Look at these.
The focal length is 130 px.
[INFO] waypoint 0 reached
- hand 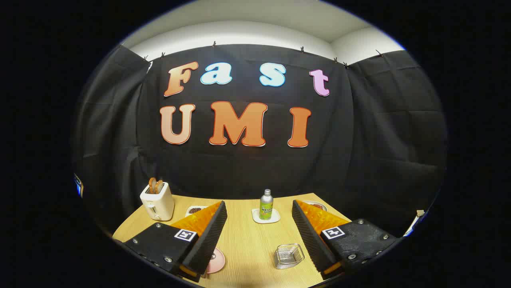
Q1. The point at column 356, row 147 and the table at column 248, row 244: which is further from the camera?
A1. The point at column 356, row 147 lies farther out.

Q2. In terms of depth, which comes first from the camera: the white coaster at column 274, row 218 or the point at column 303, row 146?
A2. The white coaster at column 274, row 218 is nearer.

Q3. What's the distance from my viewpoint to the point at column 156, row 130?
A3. About 75.4 centimetres.

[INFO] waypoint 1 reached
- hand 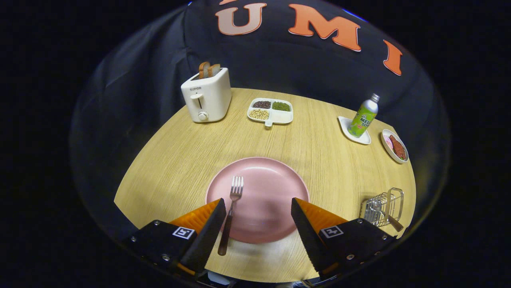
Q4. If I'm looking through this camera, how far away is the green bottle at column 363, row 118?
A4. It's about 31.3 centimetres away.

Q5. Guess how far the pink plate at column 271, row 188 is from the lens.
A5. About 26.1 centimetres.

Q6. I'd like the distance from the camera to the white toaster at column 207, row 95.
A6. Roughly 33.0 centimetres.

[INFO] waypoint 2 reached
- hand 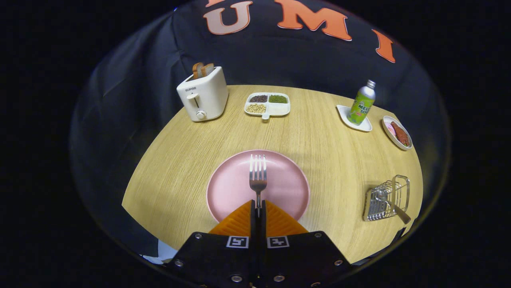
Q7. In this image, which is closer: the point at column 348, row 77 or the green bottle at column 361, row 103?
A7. The green bottle at column 361, row 103 is nearer.

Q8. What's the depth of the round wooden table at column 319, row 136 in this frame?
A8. 34.6 centimetres or so.

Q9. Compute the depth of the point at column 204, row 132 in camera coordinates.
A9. The point at column 204, row 132 sits about 39.0 centimetres away.

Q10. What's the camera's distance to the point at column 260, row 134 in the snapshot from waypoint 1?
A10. The camera is 38.1 centimetres from the point at column 260, row 134 in the snapshot from waypoint 1.

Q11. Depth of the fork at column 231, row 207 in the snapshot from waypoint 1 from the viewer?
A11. Depth: 22.6 centimetres.

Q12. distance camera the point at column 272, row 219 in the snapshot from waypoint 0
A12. Roughly 53.9 centimetres from the viewpoint.

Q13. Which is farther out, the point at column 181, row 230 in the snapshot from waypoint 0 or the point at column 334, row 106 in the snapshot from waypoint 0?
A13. My answer is the point at column 334, row 106 in the snapshot from waypoint 0.

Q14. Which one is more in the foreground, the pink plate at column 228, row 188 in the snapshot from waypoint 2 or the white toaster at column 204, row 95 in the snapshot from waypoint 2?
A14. The pink plate is in front.

